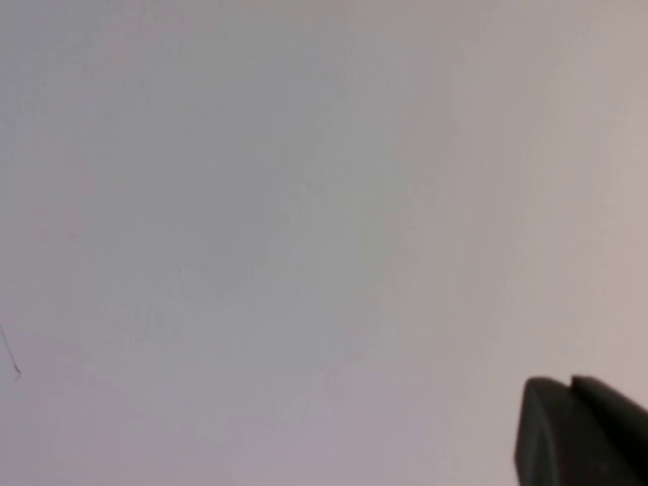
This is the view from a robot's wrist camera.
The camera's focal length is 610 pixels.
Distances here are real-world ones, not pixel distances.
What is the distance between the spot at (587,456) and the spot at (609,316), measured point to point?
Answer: That's roughly 0.399 m.
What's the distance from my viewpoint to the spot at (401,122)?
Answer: 0.420 m or so.
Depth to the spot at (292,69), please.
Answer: 0.416 m, roughly.
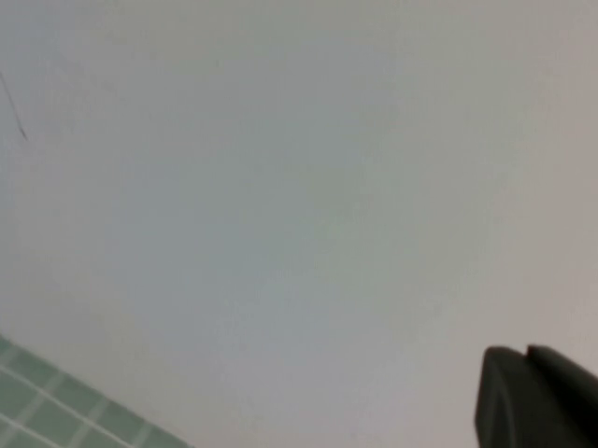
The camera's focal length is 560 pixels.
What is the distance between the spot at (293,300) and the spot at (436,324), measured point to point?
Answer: That's roughly 0.116 m.
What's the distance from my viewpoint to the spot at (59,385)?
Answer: 0.529 m or so.
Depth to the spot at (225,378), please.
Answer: 0.512 m, roughly.
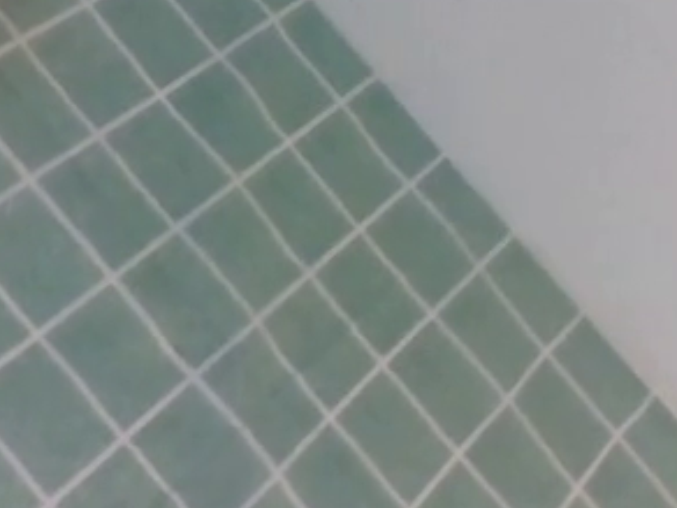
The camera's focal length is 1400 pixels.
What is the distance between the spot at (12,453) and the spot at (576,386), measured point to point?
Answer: That's roughly 0.282 m.
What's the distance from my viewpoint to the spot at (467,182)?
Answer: 0.663 m or so.
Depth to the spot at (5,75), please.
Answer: 0.536 m, roughly.
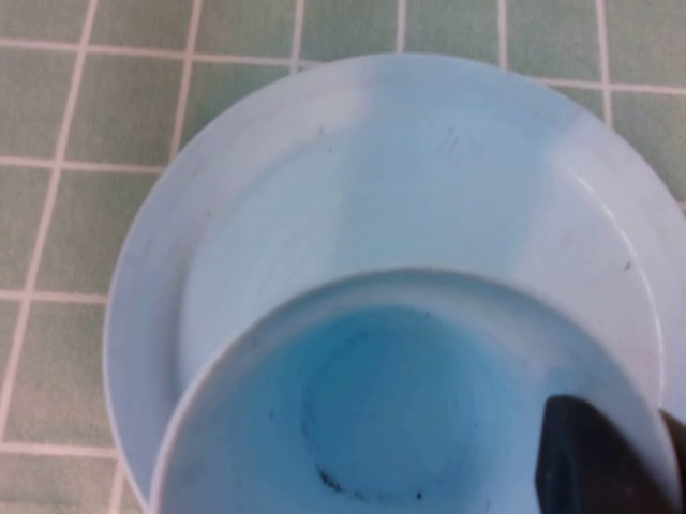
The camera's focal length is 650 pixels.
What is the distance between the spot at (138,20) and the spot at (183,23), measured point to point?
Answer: That's roughly 0.016 m.
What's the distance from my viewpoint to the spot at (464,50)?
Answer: 0.232 m or so.
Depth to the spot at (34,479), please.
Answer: 0.189 m, roughly.
